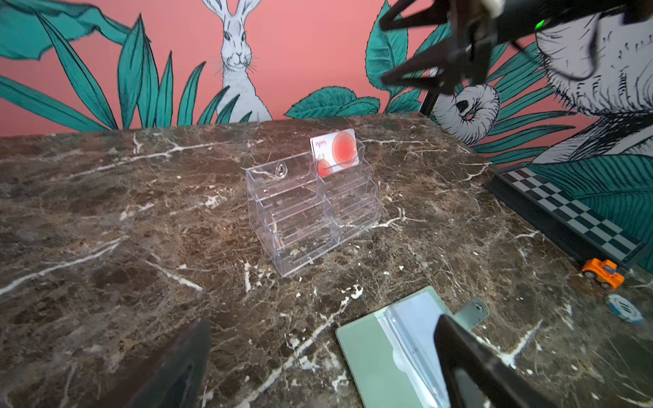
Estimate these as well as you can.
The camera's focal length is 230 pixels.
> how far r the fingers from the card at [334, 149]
29.4 cm
